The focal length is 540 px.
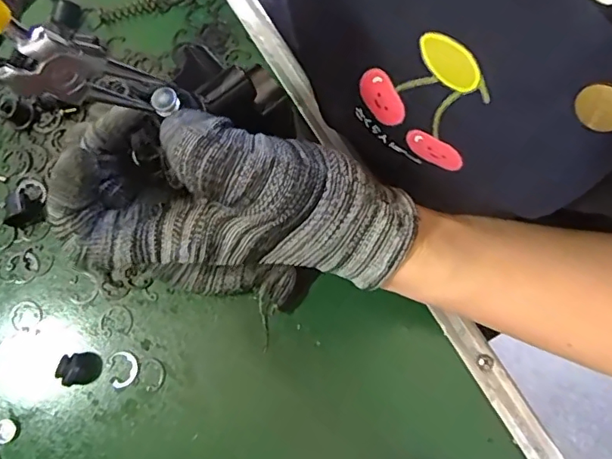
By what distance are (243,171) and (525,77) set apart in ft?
0.317

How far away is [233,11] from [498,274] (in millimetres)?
239

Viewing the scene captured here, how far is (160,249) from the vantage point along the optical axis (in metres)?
0.210

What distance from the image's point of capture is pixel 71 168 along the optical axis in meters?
0.207

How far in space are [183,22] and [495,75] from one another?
241 millimetres

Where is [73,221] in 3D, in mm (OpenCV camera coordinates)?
(-93, -4, 210)

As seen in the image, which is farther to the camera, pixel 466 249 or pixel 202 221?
pixel 466 249

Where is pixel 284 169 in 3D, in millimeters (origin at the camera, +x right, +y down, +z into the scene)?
(-8, -21, 185)

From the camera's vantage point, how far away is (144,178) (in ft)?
0.763

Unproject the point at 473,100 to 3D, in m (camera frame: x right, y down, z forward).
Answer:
(0.059, -0.045, 0.190)

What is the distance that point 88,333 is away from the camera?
308mm

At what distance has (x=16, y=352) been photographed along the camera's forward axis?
30.3 cm

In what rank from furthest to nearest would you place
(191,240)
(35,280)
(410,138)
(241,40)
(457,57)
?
1. (241,40)
2. (35,280)
3. (410,138)
4. (191,240)
5. (457,57)

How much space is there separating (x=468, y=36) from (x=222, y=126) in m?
0.088

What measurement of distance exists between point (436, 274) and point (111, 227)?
13.6 cm

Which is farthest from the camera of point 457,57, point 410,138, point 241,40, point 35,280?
point 241,40

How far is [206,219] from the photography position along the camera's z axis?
0.203 meters

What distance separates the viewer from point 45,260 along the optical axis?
0.318 meters

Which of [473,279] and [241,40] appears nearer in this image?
[473,279]

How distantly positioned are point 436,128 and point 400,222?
4.1cm

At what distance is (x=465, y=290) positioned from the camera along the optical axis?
0.239m

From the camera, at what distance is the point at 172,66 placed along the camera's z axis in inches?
13.66

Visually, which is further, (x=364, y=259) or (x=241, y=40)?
(x=241, y=40)
